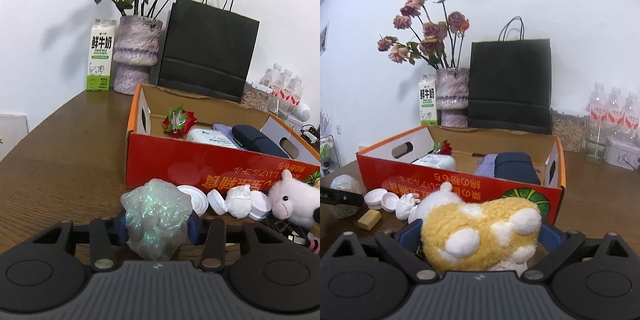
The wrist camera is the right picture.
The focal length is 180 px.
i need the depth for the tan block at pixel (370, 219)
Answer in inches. 8.1 inches
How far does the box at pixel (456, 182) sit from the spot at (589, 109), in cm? 49.3 centimeters
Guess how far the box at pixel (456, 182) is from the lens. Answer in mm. 208 millimeters
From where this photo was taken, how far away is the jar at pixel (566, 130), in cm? 48.1 centimeters
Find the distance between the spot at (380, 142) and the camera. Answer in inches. 12.9 inches
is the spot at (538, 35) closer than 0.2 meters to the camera No
